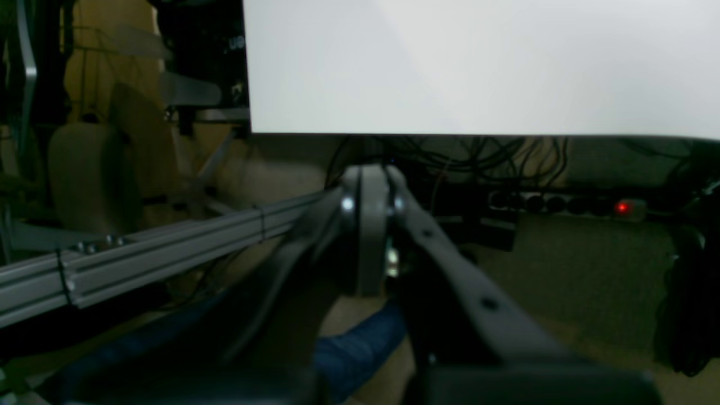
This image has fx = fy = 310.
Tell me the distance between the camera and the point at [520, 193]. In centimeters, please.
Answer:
roughly 78.4cm
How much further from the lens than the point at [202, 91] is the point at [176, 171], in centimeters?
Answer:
roughly 81.4cm
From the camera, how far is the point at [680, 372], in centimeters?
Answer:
roughly 71.5cm
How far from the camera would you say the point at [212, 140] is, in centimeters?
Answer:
roughly 148.6cm
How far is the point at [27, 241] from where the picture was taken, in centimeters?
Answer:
roughly 73.1cm
